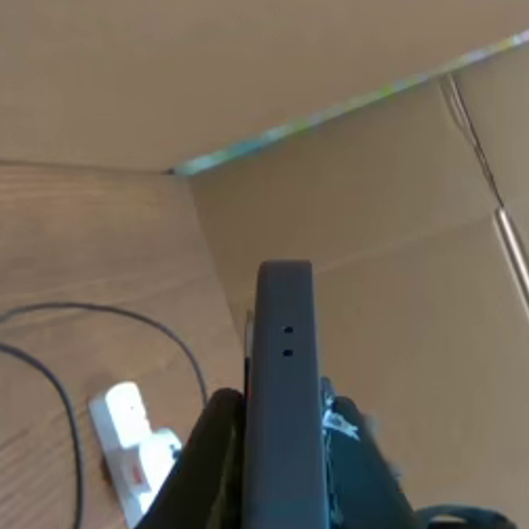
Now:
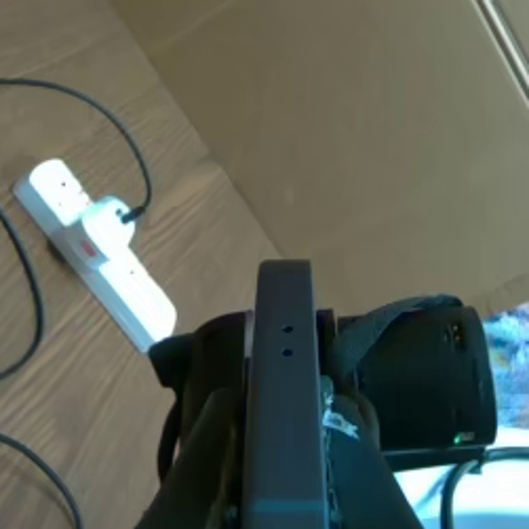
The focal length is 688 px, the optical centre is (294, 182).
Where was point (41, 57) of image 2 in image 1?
[143, 287]
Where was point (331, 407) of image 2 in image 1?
on the gripper
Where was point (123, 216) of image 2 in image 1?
[175, 451]
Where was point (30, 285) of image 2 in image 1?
[77, 497]
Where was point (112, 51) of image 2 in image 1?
[201, 292]
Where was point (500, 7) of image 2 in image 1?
out of view
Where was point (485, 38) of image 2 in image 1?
out of view
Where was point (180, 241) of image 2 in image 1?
hidden
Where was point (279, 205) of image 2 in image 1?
hidden
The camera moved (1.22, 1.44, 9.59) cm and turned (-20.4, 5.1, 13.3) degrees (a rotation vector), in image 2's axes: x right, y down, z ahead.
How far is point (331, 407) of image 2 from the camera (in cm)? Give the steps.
Match in image 1: it moves with the camera, so can't triangulate
Depth ≈ 8.5 cm
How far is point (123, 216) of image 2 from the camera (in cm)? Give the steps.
Match in image 1: (175, 451)
Lens distortion: small
Corrected for the turn = (175, 451) rotated by (20.4, -5.1, -13.3) degrees = (156, 223)
Shift in x = 156 - 123 = 33 px
Pixels from centre = 156 - 294 = -138 px
Depth = (focal length * move right - pixels from centre * move ahead) / shift = (688 * 1.22 - (-138) * 9.59) / 33 = (839.36 - (-1323.42)) / 33 = 2162.78 / 33 = 65.5 cm
